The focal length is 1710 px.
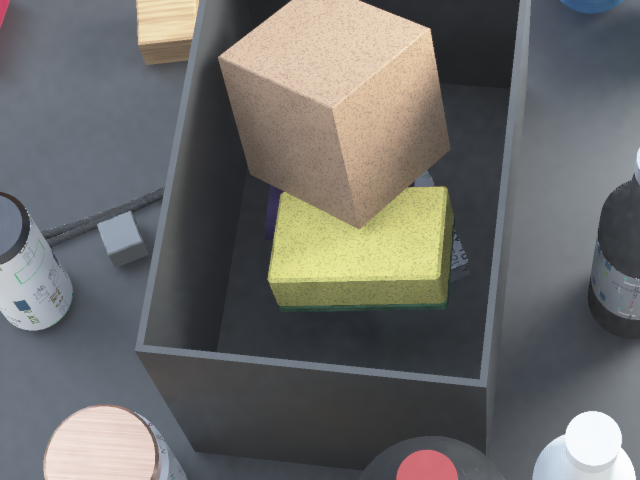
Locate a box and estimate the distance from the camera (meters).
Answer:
(337,104), 0.996 meters

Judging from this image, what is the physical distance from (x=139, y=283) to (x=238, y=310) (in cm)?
7.6

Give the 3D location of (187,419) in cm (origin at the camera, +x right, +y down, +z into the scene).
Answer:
(-8.5, 11.5, 109.8)

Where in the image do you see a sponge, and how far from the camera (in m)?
(365,256), 1.055 m

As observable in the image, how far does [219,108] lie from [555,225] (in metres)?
0.26

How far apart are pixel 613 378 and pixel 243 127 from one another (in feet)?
1.02

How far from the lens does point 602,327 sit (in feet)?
3.88

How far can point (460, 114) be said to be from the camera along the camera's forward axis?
1.25 meters

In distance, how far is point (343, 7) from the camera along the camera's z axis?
41.92 inches

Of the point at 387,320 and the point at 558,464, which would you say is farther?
the point at 387,320

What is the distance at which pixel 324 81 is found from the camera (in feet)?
3.33

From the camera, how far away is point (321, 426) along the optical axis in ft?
3.51

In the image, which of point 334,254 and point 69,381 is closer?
point 334,254

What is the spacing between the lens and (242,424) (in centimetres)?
109.1

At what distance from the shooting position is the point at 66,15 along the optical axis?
131.6 centimetres

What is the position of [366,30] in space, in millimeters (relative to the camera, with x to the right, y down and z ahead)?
(28, -128, 1043)

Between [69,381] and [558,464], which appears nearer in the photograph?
[558,464]

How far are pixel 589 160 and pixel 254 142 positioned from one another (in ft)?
0.91

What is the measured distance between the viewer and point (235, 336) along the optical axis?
1.20 meters
